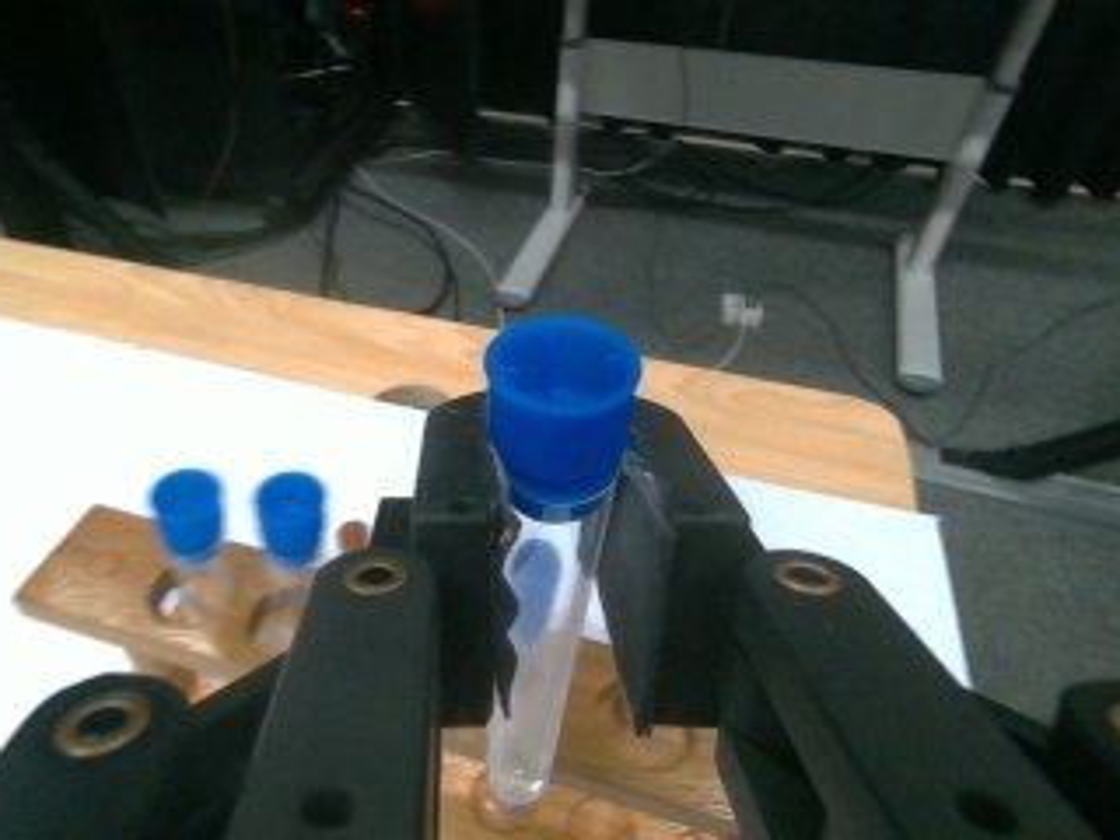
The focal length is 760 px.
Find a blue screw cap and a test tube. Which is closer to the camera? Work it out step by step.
Blue screw cap: at (288, 495), depth ~ 17.5 cm
Test tube: at (561, 365), depth ~ 7.4 cm
Comparison: 7.4 < 17.5
Closer: test tube
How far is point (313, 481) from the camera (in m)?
0.178
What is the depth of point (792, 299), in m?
1.539
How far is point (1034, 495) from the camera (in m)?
1.176
